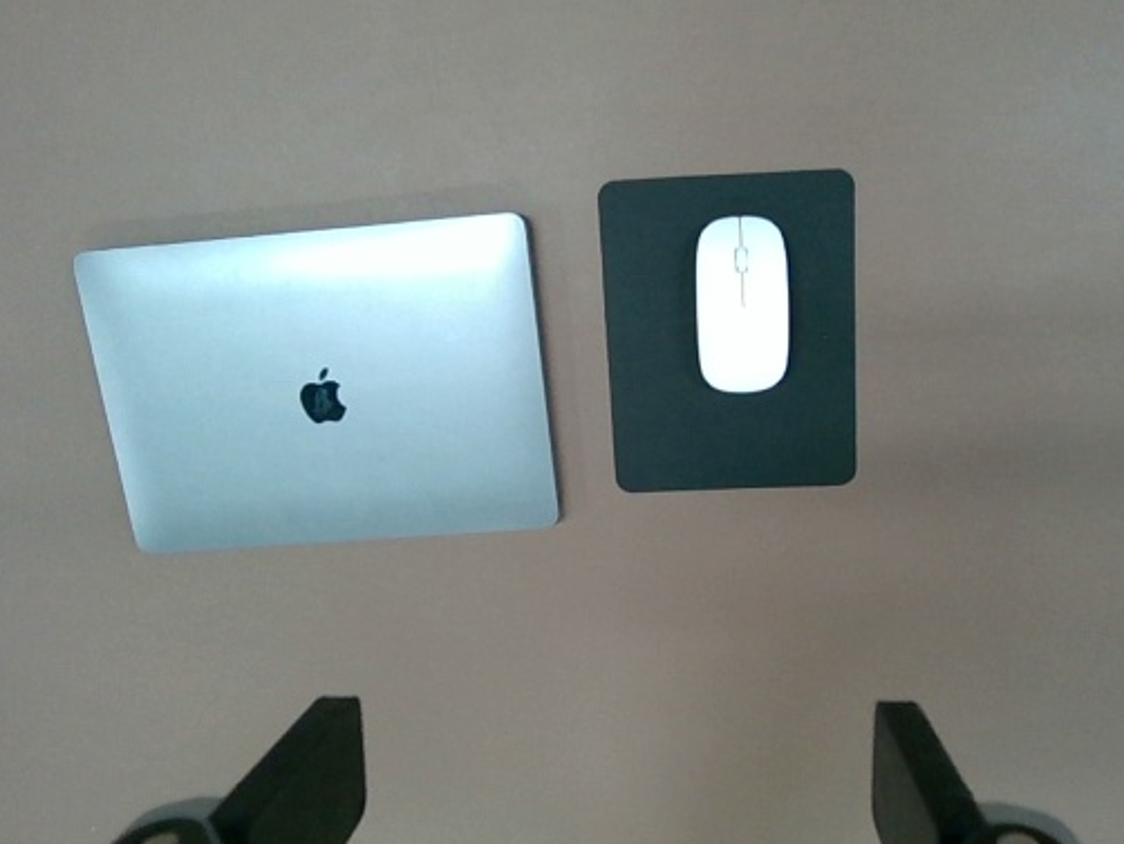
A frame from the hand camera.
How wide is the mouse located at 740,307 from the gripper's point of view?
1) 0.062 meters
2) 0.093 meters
1
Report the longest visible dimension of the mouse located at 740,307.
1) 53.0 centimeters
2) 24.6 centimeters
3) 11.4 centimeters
3
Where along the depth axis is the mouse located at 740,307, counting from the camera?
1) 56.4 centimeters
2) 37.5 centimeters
1
